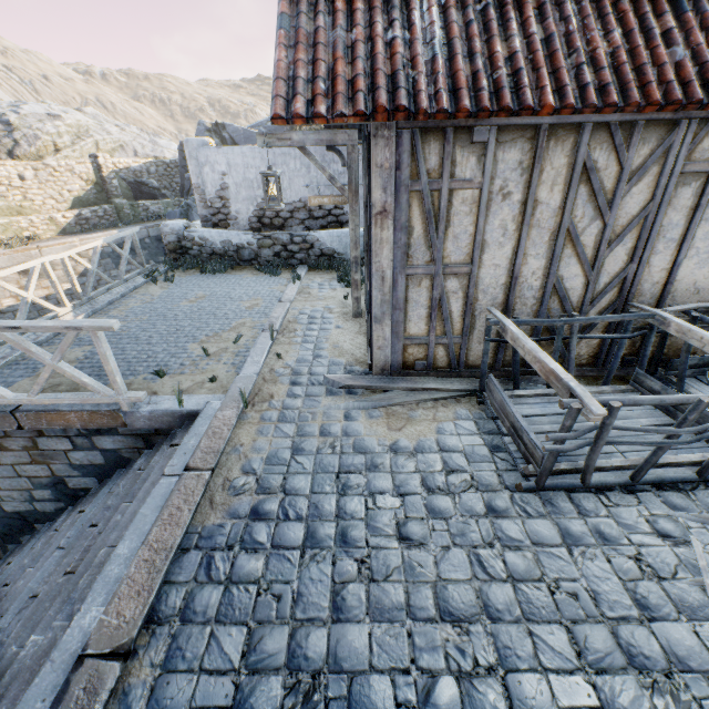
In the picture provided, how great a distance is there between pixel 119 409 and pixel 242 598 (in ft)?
9.88

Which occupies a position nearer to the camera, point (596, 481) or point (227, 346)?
point (596, 481)

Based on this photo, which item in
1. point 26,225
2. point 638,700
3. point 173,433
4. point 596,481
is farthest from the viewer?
point 26,225

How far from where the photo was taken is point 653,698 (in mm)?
1924

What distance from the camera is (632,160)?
3477mm

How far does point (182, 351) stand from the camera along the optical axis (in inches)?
223

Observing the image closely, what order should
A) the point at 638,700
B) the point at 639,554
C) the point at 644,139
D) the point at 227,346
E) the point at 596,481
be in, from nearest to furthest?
the point at 638,700, the point at 639,554, the point at 596,481, the point at 644,139, the point at 227,346

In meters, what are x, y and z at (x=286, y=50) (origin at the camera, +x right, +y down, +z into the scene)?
(-0.66, -2.96, 3.45)

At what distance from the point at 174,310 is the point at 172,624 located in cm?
617

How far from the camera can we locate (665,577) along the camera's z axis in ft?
8.09

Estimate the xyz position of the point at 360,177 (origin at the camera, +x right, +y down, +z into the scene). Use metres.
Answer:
(0.16, -4.52, 9.08)

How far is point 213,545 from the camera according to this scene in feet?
9.08

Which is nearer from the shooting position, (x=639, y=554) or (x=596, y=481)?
(x=639, y=554)

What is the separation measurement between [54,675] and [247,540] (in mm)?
1231

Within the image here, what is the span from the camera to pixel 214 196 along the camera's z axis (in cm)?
998

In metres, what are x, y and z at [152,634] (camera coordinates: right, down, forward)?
(-1.29, 1.78, 2.26)

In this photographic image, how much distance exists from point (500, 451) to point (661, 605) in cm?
151

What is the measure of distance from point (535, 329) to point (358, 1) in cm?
400

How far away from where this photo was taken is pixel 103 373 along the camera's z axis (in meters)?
5.12

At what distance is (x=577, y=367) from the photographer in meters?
4.63

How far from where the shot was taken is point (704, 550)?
2.63 meters

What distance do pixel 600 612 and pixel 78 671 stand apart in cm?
321

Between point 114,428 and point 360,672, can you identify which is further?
point 114,428
